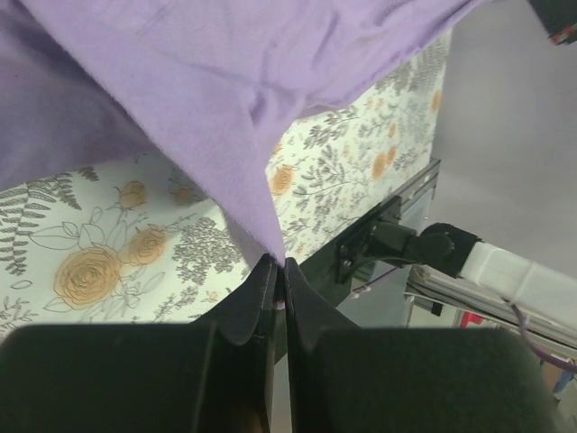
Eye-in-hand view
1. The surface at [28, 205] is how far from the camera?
0.181 metres
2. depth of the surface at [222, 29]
0.233 metres
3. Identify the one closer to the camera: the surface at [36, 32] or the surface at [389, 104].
the surface at [36, 32]
